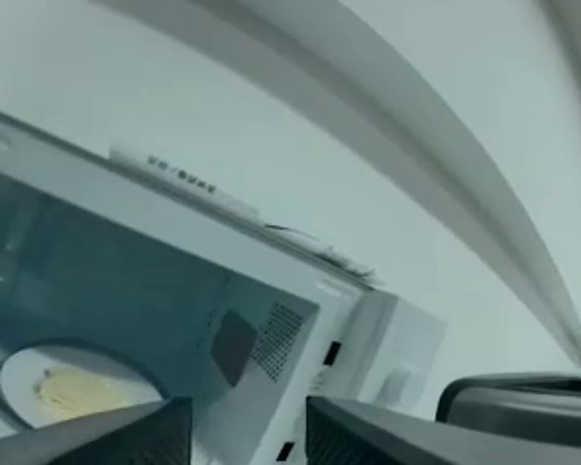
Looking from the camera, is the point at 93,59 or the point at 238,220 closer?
the point at 238,220

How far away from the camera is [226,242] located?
0.194 meters

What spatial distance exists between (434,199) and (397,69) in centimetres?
40.9

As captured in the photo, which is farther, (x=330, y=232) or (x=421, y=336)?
(x=330, y=232)

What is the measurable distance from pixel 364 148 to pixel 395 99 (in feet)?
0.460

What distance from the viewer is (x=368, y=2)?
49.3 centimetres

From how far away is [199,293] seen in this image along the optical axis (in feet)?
1.411

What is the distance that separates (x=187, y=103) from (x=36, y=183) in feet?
1.367

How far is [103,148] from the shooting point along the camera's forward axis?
1.406 ft

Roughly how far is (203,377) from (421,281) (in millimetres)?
684

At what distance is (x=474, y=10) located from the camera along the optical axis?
0.712 meters

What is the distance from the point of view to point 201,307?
1.416ft

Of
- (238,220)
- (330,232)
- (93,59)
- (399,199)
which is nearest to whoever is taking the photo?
(238,220)

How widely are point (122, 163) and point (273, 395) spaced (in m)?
0.216

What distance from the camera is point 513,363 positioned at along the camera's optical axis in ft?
4.249

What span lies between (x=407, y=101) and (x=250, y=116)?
0.375m

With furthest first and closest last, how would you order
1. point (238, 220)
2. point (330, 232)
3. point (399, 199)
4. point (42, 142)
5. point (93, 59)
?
point (399, 199) > point (330, 232) > point (93, 59) > point (238, 220) > point (42, 142)

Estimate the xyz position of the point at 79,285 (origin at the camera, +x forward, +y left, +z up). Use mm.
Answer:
(350, 294, -71)

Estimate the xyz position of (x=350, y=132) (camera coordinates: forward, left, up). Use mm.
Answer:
(675, -140, 233)

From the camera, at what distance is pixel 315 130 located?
62.7 centimetres

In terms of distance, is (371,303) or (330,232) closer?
(371,303)

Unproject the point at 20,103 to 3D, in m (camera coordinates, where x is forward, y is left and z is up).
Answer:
(0.355, 0.433, 0.224)

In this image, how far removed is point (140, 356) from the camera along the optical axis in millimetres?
382
